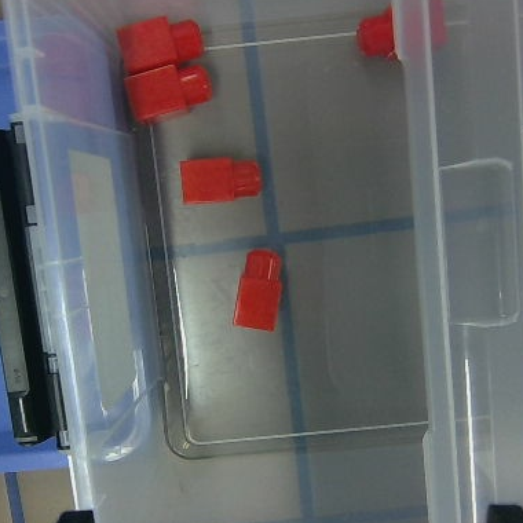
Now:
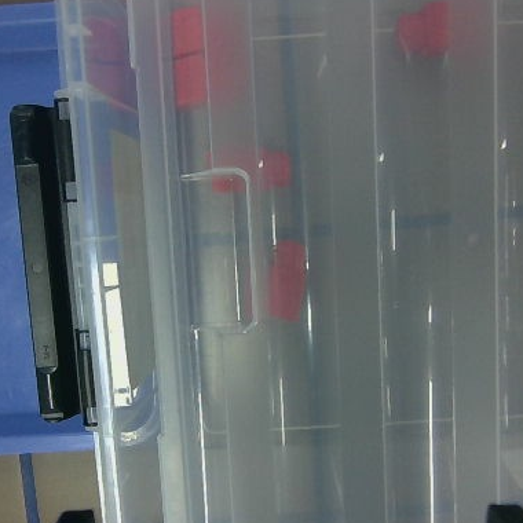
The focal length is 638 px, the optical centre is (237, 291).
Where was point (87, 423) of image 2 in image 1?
[60, 446]
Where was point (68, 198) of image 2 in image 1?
[29, 222]
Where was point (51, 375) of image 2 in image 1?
[23, 398]
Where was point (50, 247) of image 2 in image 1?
[15, 270]
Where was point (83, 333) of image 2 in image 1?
[51, 357]
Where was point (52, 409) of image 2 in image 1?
[26, 433]
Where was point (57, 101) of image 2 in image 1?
[12, 124]
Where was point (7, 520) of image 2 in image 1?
out of view
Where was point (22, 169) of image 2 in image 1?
out of view
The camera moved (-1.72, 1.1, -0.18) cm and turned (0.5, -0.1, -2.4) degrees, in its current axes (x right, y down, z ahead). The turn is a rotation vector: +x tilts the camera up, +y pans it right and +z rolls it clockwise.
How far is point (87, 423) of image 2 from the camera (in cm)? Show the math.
Same point in image 1: (60, 446)
Lens distortion: small
With the camera's turn undone = (60, 446) rotated by (-0.5, 0.1, 2.4) degrees = (54, 444)
Parallax in x = 54 - 87 = -33 px
Pixels from centre = 54 - 237 = -183 px
Depth = (focal length · move right - pixels from centre · move ahead) / parallax = (638 · (-1.72) - (-183) · (-0.18)) / (-33) = (-1097.36 - 32.94) / (-33) = -1130.3 / (-33) = 34.3 cm
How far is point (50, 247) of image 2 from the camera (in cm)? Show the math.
Same point in image 1: (15, 270)
Lens distortion: small
With the camera's turn undone = (15, 270) rotated by (-0.5, 0.1, 2.4) degrees = (17, 266)
Parallax in x = 17 - 50 = -33 px
Pixels from centre = 17 - 237 = -220 px
Depth = (focal length · move right - pixels from centre · move ahead) / parallax = (638 · (-1.72) - (-220) · (-0.18)) / (-33) = (-1097.36 - 39.6) / (-33) = -1136.96 / (-33) = 34.5 cm
